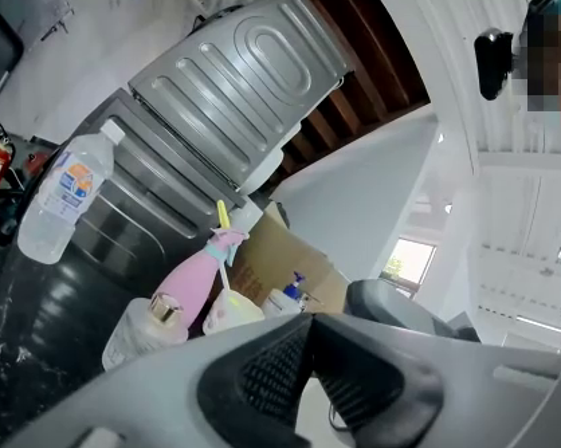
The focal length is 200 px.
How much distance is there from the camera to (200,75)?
1.803 feet

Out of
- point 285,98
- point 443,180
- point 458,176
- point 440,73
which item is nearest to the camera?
point 285,98

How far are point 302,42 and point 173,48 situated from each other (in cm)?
51.5

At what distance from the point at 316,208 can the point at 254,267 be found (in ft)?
3.968

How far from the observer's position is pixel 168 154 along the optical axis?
56.6 cm

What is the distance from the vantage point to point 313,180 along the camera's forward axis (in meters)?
2.205

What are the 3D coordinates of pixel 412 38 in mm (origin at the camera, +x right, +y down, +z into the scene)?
(867, -1306, 899)

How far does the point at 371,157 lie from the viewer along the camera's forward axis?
170.7cm

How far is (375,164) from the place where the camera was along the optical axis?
1611mm

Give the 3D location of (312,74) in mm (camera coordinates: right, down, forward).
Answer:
(116, -634, 727)

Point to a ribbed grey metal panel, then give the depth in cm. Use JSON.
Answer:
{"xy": [246, 90], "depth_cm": 62.9}

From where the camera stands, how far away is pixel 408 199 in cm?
116.9

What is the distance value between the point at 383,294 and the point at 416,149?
1712 mm

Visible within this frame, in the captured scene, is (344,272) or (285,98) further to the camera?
(344,272)

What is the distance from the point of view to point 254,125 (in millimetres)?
671

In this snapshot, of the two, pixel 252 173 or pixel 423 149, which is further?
pixel 423 149

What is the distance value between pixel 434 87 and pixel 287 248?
1664 mm

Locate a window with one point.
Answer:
[410, 262]

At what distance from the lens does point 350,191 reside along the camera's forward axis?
5.369ft
